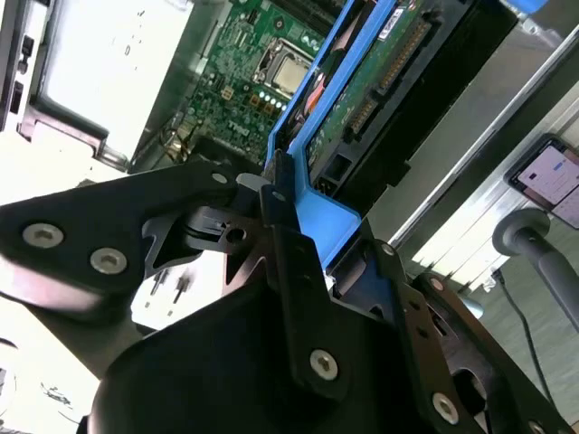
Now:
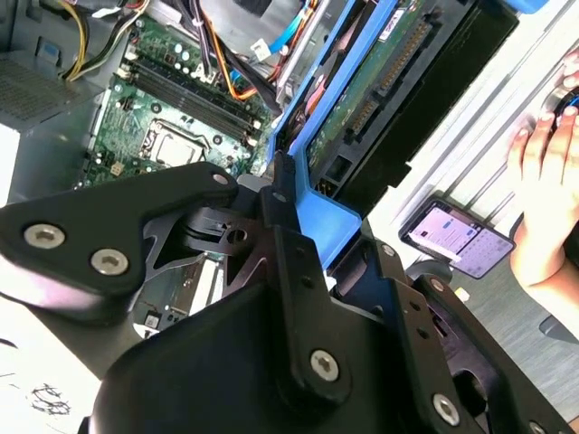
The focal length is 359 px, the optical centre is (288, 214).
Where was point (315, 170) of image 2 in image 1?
moved
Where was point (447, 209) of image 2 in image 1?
[562, 148]
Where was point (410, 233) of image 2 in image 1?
[518, 175]
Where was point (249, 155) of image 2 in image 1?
hidden
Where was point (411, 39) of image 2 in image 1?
moved
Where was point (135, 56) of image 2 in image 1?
out of view
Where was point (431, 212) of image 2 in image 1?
[544, 151]
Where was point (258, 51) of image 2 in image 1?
out of view
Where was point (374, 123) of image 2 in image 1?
moved
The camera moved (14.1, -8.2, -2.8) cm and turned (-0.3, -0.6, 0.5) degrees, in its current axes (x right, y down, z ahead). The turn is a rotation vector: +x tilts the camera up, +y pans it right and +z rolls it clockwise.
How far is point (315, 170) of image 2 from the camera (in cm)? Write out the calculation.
Match in image 1: it moved, so can't triangulate
Depth ≈ 13.7 cm
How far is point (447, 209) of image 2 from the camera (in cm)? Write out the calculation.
Match in image 1: (562, 148)
Lens distortion: small
Without the rotation = (562, 148) rotated by (0.3, 0.6, -0.5) degrees = (568, 143)
Shift in x = 568 - 447 = 121 px
Pixels from centre = 568 - 288 = 280 px
Depth = (focal length * move right - pixels from centre * move ahead) / shift = (359 * 14.1 - 280 * (-2.8)) / 121 = (5061.9 - (-784)) / 121 = 5845.9 / 121 = 48.3 cm
